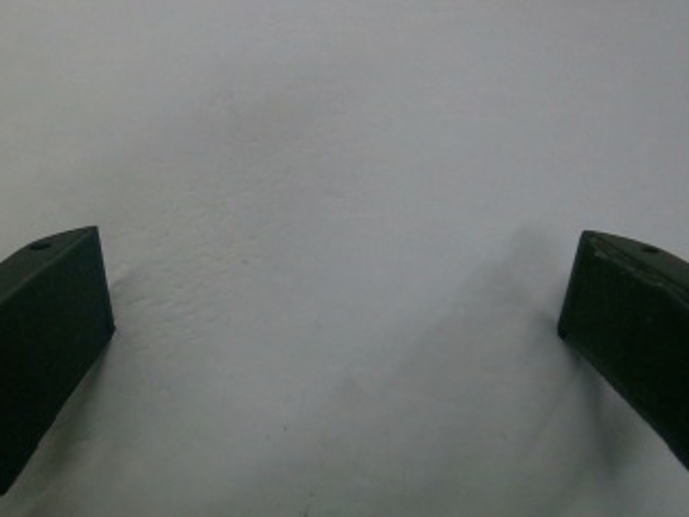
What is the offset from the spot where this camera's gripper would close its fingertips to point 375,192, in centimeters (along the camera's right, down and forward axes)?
(0.7, -1.8, 0.1)

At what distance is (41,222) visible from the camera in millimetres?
101

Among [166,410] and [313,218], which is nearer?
[166,410]

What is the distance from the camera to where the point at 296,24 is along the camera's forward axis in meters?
0.13

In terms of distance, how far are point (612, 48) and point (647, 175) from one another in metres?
0.04

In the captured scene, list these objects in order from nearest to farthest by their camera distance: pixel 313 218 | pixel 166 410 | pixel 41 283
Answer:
pixel 41 283
pixel 166 410
pixel 313 218

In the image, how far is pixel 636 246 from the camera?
8.1 cm

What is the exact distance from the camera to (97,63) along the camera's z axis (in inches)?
4.75

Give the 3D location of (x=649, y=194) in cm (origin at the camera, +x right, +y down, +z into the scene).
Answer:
(7.5, -1.6, 12.1)

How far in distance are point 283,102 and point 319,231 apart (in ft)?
0.13

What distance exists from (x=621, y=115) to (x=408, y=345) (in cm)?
9.0

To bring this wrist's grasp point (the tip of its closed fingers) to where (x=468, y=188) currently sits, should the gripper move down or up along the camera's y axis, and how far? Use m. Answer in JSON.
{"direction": "up", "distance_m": 0.019}

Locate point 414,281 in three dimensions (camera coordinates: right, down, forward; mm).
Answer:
(15, 5, 105)

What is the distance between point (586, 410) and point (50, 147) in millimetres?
134

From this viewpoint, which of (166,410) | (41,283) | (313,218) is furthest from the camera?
(313,218)

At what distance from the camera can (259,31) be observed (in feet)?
0.43

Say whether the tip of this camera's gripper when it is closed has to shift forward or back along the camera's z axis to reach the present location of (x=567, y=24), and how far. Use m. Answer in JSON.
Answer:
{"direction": "forward", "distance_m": 0.032}

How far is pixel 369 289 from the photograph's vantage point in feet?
0.34

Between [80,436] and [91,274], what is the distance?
0.03m

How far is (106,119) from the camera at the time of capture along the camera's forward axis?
0.373ft

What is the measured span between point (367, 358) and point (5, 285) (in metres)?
0.07

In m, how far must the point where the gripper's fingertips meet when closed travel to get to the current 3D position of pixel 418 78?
0.06

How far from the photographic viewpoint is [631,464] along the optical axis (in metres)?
0.09

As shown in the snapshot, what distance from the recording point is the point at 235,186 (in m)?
0.11

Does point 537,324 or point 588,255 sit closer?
point 588,255

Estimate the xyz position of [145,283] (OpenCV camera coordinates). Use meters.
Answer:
(-0.043, 0.005, 0.098)

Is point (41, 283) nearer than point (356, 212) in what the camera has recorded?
Yes
